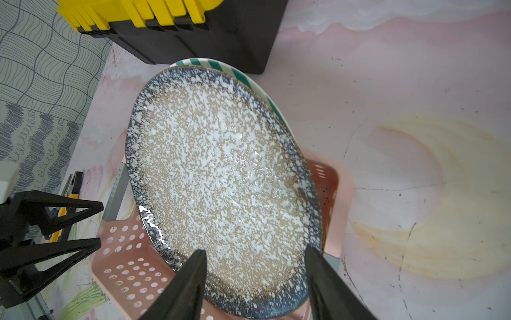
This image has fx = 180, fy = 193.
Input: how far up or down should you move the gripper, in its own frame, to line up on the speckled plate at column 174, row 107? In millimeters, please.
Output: In the gripper's own frame, the vertical correction needed to align with the speckled plate at column 174, row 107 is 45 millimeters up.
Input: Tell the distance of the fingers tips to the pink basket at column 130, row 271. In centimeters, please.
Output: The pink basket at column 130, row 271 sits 26.3 centimeters from the gripper's fingertips.
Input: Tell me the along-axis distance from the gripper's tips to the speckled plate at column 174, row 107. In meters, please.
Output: Measured along the approach axis, the fingertips are short of the speckled plate at column 174, row 107 by 0.135 meters.
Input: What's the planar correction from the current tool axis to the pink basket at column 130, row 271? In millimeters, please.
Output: The in-plane displacement from the gripper axis to the pink basket at column 130, row 271 amounts to 179 millimeters to the left and 166 millimeters down.
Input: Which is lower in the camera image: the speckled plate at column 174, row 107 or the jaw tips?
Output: The jaw tips are lower in the camera image.
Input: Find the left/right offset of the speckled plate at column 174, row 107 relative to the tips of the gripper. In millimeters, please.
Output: The side-to-side move that centers the gripper on the speckled plate at column 174, row 107 is 88 millimeters to the left.
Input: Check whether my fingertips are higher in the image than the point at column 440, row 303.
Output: Yes.
